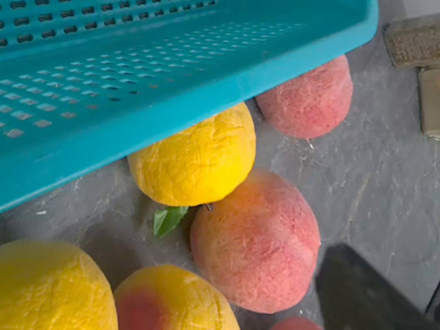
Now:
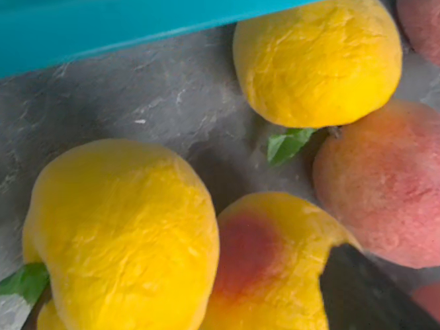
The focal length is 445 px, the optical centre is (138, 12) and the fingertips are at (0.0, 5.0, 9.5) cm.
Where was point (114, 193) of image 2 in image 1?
[30, 301]
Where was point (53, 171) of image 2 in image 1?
out of view
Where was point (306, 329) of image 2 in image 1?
out of view
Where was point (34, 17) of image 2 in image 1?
out of view
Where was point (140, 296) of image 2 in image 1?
out of view
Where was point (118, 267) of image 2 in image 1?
out of view
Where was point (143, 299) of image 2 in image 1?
out of view
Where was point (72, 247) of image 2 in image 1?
out of view
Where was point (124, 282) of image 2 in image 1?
out of view
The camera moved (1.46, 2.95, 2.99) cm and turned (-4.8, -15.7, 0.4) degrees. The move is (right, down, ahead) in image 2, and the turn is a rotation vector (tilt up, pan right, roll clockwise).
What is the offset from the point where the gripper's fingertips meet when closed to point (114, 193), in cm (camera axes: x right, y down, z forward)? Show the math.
Same point in image 1: (30, 301)
Lens distortion: small, but non-square pixels can throw off triangulation
Estimated depth ≈ 14.3 cm
Right of the camera ≈ -0.8 cm
Down from the camera ≈ 5.4 cm
From the fingertips = (right, down, depth) − fingertips = (-0.8, 5.4, 14.3) − (0.0, 5.0, 9.5) = (-0.8, 0.4, 4.8) cm
Between the fingers? no
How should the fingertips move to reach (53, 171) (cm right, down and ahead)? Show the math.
Same point in image 1: out of view, so can't triangulate
Estimated depth ≈ 15.9 cm
Right of the camera ≈ -3.0 cm
Down from the camera ≈ 5.3 cm
From the fingertips = (right, down, depth) − fingertips = (-3.0, 5.3, 15.9) − (0.0, 5.0, 9.5) = (-3.0, 0.3, 6.4) cm
Between the fingers? no
